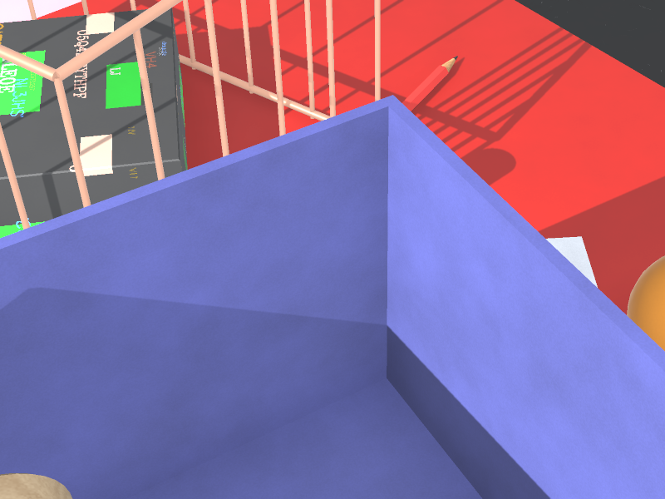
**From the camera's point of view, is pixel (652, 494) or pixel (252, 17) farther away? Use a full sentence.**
In terms of distance to the camera, between pixel (252, 17) and pixel (652, 494) the larger belongs to pixel (252, 17).

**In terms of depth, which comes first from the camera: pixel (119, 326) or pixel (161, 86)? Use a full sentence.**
Of pixel (119, 326) and pixel (161, 86), the shallower in depth is pixel (119, 326).

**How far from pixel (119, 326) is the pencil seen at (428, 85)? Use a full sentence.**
Measured in 3D, the distance from the pencil seen at (428, 85) to pixel (119, 326) is 0.353 m.

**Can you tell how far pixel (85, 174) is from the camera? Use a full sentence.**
Pixel (85, 174) appears at a camera distance of 0.612 m.

